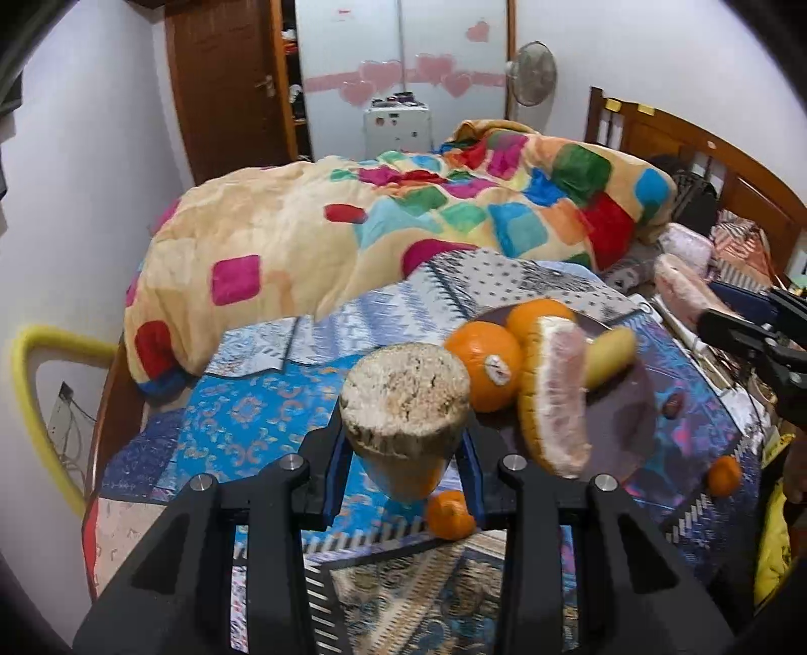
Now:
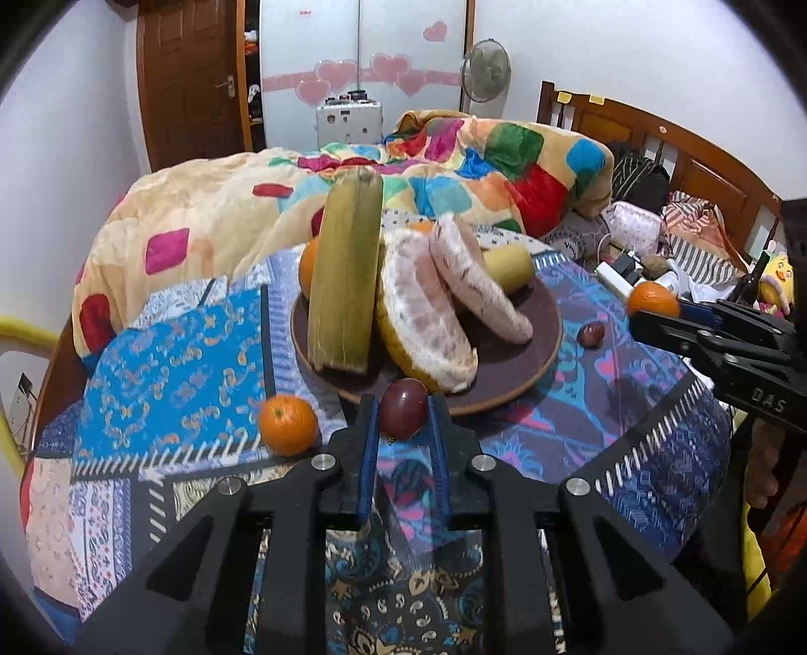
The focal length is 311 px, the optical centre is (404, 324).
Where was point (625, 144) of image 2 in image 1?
[675, 159]
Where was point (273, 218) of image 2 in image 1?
[354, 249]
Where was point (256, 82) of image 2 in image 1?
[297, 82]
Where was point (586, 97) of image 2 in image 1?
[635, 106]
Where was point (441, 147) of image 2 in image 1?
[505, 163]
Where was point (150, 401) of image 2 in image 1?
hidden
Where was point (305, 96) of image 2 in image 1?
[349, 98]
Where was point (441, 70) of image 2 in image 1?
[486, 71]
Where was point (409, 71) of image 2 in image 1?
[454, 72]
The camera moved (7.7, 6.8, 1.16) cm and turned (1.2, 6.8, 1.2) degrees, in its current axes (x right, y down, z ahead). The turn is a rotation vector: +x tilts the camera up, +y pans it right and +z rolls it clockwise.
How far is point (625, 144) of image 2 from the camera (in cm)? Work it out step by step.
Same point in image 1: (675, 159)
Lens distortion: too large to triangulate
Depth by eye ≈ 88.8 cm
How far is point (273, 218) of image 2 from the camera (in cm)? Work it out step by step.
Same point in image 1: (354, 249)
Lens distortion: too large to triangulate
Depth by eye ≈ 46.2 cm
